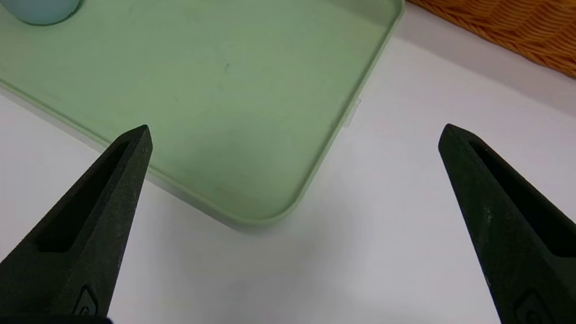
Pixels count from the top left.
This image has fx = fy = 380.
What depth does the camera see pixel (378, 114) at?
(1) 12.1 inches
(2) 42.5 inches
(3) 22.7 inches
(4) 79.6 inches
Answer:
(1) 12.1 inches
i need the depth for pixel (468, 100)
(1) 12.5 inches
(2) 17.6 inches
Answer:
(1) 12.5 inches
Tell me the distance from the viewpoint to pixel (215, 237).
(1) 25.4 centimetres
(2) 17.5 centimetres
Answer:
(1) 25.4 centimetres
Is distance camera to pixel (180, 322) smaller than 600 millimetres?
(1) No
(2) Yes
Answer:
(2) Yes
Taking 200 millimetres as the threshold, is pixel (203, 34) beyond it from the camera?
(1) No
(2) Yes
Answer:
(2) Yes
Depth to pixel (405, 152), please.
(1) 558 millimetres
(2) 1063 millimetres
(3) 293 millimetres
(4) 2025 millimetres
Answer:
(3) 293 millimetres
